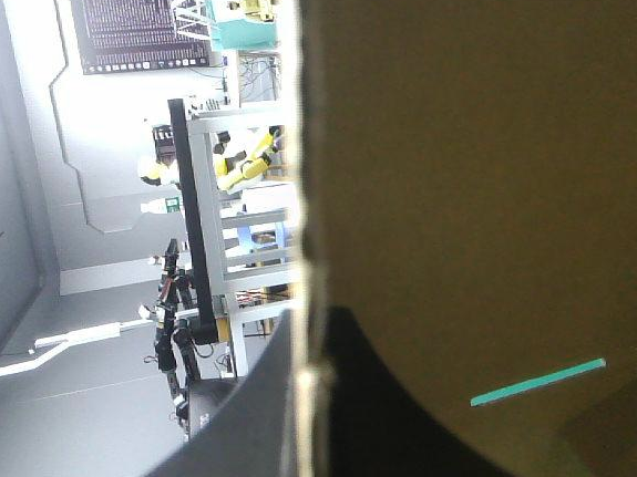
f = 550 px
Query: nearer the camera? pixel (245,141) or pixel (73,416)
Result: pixel (245,141)
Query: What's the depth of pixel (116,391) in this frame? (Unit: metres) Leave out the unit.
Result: 3.84
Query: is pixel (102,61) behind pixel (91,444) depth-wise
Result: Yes
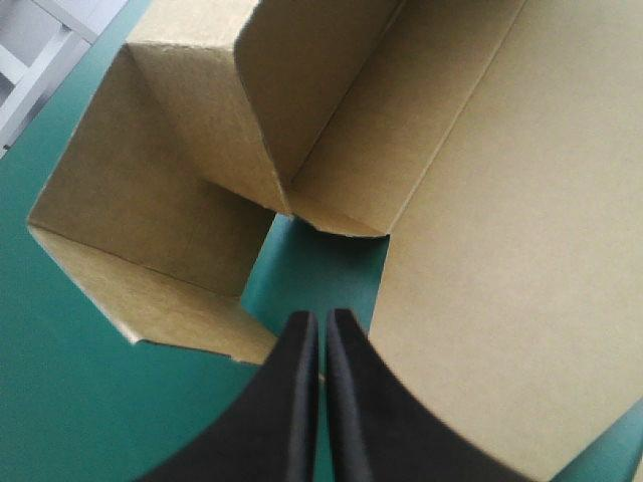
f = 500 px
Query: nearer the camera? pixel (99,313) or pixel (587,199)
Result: pixel (587,199)
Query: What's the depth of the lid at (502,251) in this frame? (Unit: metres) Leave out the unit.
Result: 0.33
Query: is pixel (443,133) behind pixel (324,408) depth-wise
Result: Yes
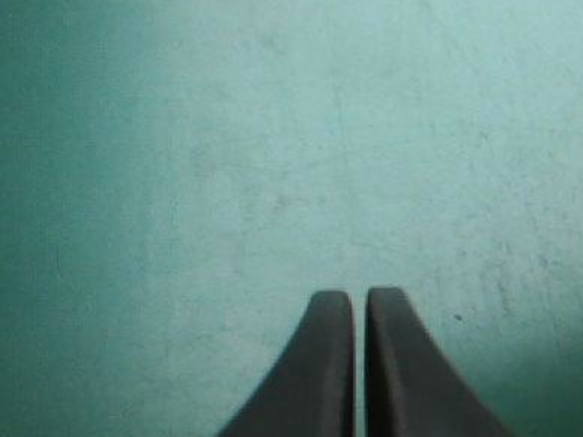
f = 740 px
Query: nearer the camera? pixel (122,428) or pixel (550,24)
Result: pixel (122,428)
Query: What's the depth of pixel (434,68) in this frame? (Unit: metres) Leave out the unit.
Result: 0.38
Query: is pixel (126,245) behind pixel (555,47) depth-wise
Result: No
